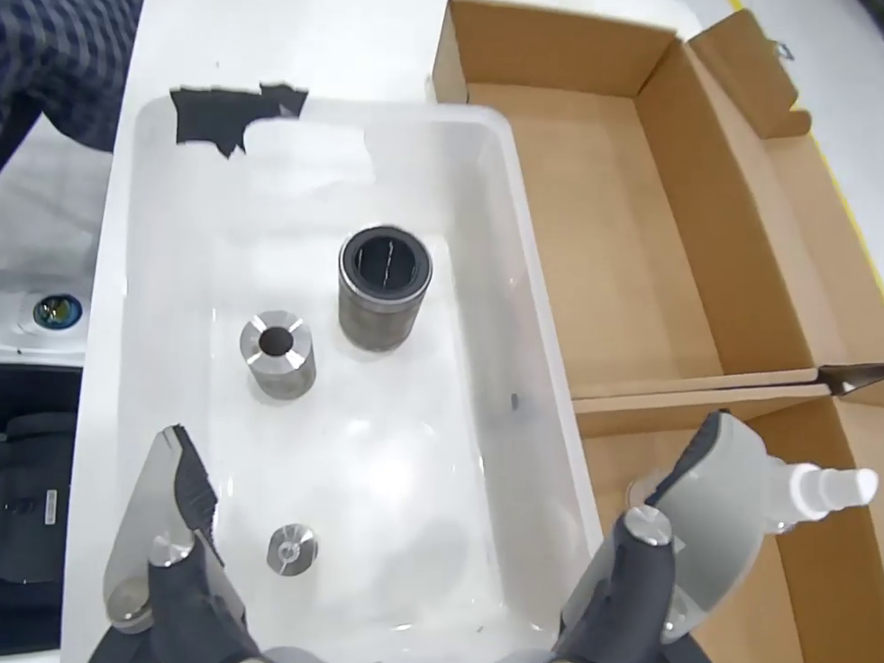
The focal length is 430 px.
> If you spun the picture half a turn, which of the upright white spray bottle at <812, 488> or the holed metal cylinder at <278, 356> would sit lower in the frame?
the holed metal cylinder
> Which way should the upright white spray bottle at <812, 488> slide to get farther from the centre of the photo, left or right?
right
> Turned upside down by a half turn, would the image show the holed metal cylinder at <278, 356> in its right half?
yes
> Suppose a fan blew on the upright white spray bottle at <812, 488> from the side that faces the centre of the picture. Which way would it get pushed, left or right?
right
